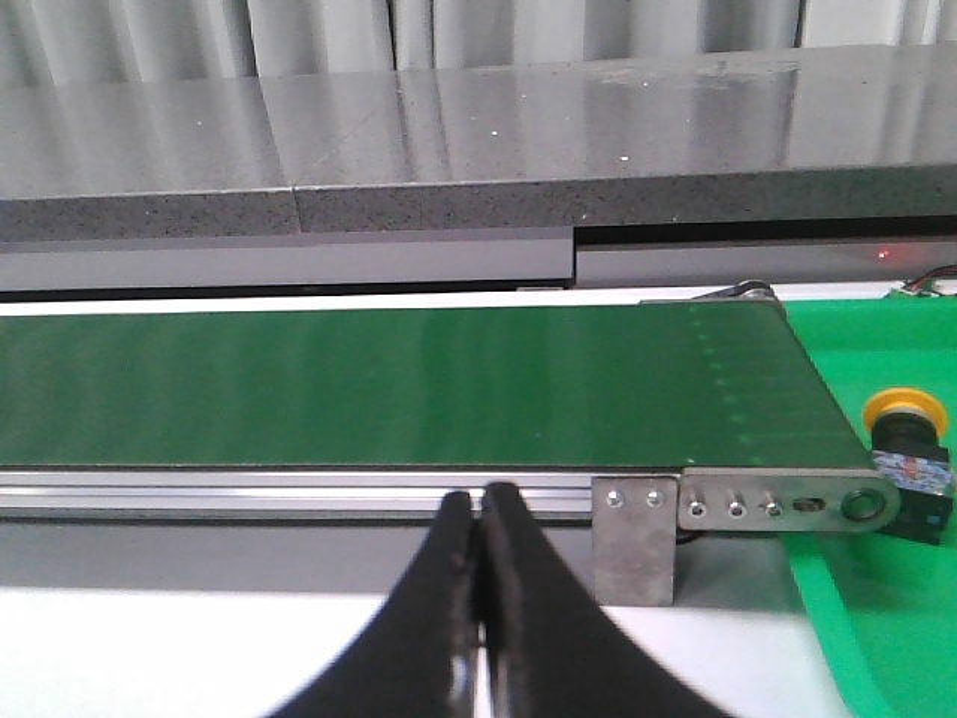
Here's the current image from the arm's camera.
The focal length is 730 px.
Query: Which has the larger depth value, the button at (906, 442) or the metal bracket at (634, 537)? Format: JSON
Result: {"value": "button"}
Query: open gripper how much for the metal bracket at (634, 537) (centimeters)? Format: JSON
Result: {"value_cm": 3.4}
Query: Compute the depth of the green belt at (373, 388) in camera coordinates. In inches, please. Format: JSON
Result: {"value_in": 14.0}
